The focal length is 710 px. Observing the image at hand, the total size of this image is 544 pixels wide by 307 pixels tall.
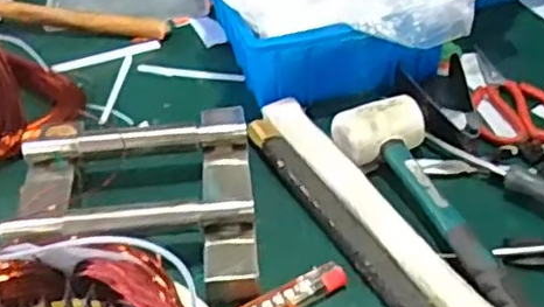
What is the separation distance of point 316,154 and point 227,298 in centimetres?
15.5

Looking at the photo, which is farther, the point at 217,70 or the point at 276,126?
the point at 217,70

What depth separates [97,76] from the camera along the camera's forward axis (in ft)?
2.362

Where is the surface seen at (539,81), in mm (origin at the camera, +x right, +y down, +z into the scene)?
(259, -70, 675)

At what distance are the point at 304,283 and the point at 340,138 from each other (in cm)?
14.2

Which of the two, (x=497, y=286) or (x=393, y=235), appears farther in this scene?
(x=393, y=235)

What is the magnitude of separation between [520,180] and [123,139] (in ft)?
1.050

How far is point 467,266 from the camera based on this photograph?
0.497 meters

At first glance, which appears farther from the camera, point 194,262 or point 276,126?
point 276,126

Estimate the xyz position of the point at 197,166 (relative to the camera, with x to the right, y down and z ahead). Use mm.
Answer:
(-60, 11, 586)

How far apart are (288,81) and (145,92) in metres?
0.147

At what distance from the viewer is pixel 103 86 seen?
2.329 ft

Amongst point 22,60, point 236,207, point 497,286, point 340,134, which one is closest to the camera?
point 497,286

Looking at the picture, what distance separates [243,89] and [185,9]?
18.5cm

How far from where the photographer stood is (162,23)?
0.759 metres

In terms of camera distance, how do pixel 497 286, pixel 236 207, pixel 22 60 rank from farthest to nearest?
1. pixel 22 60
2. pixel 236 207
3. pixel 497 286

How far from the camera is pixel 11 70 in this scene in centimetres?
69.0

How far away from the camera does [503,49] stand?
0.720 metres

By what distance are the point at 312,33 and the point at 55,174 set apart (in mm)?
244

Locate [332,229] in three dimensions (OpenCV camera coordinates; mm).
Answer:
(45, 57, 533)

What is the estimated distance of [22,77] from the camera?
0.689 metres

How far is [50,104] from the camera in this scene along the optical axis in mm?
678

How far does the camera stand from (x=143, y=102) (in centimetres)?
69.0
